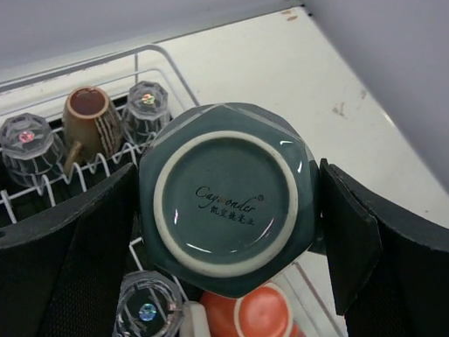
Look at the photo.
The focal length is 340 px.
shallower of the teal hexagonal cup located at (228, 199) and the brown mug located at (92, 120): The teal hexagonal cup
